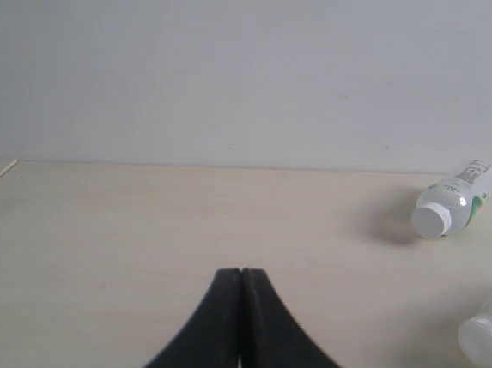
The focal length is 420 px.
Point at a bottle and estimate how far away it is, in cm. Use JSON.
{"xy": [446, 206], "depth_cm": 49.7}
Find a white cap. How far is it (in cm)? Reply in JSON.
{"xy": [432, 220], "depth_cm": 49.0}
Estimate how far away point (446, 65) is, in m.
0.618
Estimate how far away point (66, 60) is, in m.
0.628
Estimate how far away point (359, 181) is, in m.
0.670
